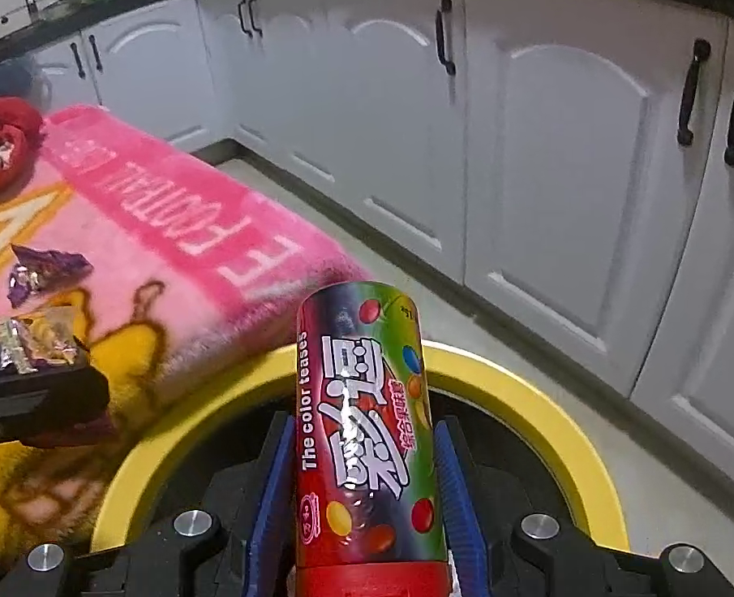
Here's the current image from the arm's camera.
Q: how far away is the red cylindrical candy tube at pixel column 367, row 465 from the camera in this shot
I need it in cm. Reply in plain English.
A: The range from the camera to the red cylindrical candy tube at pixel column 367, row 465 is 10.1 centimeters.
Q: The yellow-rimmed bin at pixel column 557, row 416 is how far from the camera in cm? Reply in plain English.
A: By my estimate, the yellow-rimmed bin at pixel column 557, row 416 is 24.9 centimeters from the camera.
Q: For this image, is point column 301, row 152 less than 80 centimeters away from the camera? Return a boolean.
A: false
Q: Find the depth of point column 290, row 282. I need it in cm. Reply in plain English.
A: Relative to the camera, point column 290, row 282 sits at a depth of 30.6 centimeters.
